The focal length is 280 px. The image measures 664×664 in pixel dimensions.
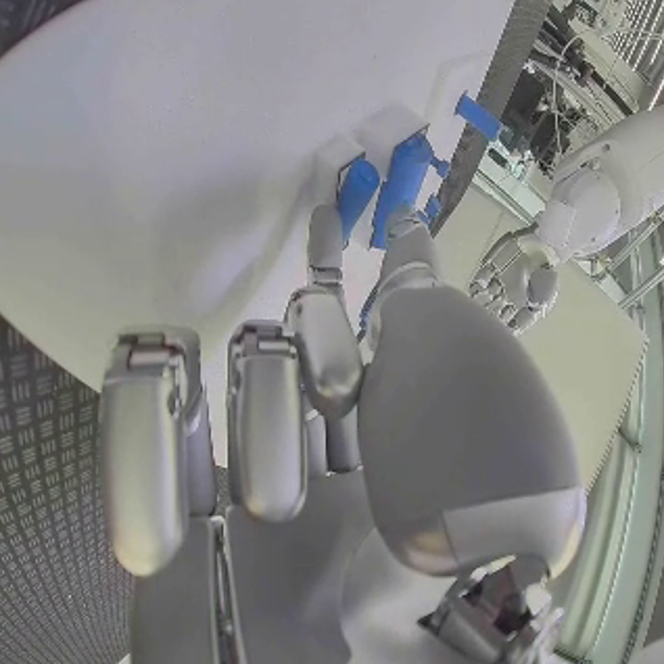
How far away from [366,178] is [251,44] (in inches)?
2.63

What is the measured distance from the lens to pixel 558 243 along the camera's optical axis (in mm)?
279

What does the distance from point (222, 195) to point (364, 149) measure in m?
0.068

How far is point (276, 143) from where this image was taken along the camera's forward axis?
0.094 m

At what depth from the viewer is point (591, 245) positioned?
0.255 metres

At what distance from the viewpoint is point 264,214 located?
112mm

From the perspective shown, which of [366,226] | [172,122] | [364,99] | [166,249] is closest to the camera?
[172,122]

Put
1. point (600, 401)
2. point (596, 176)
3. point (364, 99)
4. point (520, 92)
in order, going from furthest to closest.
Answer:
point (520, 92) → point (600, 401) → point (596, 176) → point (364, 99)

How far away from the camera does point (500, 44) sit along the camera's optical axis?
21.9 cm

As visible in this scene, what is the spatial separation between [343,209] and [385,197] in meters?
0.037

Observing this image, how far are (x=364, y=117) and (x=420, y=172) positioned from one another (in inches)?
1.54

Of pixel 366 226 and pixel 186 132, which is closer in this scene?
pixel 186 132

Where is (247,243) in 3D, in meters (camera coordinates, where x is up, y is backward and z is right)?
(0.029, -0.114, -0.036)

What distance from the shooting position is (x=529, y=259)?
1.057 feet

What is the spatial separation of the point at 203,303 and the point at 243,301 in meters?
0.026

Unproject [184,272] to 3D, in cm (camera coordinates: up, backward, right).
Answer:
(1.6, -9.5, -5.4)

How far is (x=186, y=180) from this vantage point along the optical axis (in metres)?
0.075

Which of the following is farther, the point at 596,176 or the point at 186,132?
the point at 596,176

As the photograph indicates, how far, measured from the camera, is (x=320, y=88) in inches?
3.62

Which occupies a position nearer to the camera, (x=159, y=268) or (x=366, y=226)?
(x=159, y=268)

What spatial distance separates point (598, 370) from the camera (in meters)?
0.861

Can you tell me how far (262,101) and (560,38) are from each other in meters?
0.920

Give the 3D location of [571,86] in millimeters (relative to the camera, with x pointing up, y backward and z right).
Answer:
(796, -680, 953)
